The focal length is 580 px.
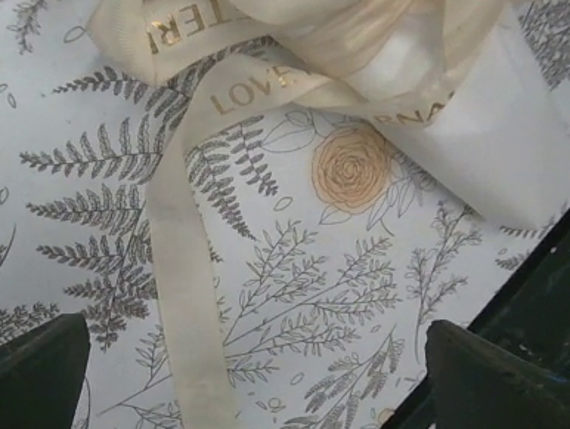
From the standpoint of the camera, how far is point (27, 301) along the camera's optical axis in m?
0.233

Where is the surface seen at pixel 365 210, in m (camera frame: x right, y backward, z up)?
(0.038, -0.276, 0.001)

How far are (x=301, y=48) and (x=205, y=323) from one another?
12.4 centimetres

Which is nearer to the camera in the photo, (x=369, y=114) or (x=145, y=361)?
(x=369, y=114)

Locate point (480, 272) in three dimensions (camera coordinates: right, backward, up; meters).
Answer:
(0.102, -0.306, -0.031)

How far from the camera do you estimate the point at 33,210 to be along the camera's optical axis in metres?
0.227

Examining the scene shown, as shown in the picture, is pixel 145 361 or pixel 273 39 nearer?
pixel 273 39

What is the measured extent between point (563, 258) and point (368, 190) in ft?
0.429

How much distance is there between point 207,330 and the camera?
259mm

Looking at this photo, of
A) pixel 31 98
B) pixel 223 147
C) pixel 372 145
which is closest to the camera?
pixel 31 98

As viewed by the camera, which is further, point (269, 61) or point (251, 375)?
point (251, 375)

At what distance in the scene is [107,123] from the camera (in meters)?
0.229

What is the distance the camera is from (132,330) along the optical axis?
0.823 ft

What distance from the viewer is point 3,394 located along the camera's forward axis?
98 mm

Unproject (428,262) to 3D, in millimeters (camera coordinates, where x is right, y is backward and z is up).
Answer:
(72, -294, -24)

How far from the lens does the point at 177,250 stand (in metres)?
0.247

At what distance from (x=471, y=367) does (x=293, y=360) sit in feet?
0.567

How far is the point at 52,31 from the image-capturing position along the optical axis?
0.216 m

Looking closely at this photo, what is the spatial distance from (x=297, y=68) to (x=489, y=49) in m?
0.072

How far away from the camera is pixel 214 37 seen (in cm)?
19.7

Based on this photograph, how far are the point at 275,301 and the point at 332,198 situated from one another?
0.054 metres

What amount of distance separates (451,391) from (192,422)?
0.174 m

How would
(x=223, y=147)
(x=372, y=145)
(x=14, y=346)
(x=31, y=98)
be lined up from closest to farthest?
1. (x=14, y=346)
2. (x=31, y=98)
3. (x=223, y=147)
4. (x=372, y=145)
